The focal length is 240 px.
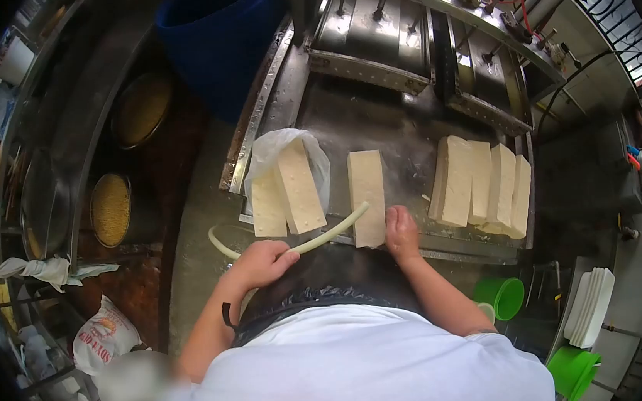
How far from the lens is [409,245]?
19.29 inches

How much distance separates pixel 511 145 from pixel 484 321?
2.150ft

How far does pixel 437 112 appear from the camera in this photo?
2.211 feet

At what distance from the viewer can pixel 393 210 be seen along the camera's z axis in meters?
0.54

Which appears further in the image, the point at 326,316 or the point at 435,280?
the point at 435,280

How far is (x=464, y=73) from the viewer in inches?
22.37

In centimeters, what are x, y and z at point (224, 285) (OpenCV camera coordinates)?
(-17.3, 15.1, 38.1)

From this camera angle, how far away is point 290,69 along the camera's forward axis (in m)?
0.66

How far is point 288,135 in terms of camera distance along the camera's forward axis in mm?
522

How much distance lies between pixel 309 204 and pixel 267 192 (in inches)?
4.17

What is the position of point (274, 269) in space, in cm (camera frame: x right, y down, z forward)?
(-8.6, 12.6, 41.6)

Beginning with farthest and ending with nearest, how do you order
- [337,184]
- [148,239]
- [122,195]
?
[148,239] → [122,195] → [337,184]

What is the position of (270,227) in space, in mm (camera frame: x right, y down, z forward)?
(-122, 67, 570)

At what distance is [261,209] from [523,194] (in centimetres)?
74.5

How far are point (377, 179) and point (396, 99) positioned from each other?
29.5 cm

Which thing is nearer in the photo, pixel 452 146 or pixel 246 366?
pixel 246 366

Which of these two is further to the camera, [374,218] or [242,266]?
[374,218]

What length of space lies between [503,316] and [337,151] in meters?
1.52

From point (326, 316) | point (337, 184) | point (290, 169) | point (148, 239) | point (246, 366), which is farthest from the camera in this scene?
point (148, 239)

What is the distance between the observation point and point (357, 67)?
1.829 ft

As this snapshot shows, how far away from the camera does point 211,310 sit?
1.169 ft

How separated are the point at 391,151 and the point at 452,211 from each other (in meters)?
0.23

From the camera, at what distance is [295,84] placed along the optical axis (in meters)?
0.65
